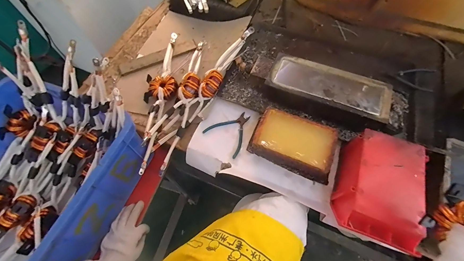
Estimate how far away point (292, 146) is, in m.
0.548
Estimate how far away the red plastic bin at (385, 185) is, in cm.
49.8
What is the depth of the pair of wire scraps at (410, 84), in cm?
70.3
